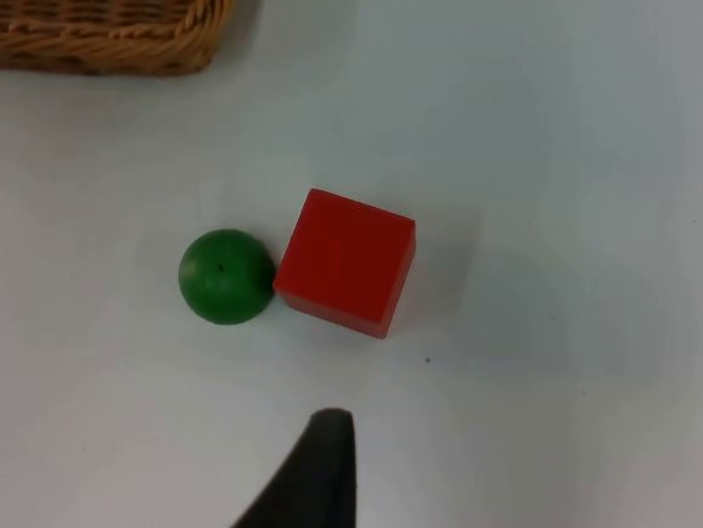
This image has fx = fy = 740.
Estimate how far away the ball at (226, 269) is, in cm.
33.9
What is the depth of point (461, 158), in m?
0.383
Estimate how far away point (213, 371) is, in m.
0.356
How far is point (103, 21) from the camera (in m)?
0.392
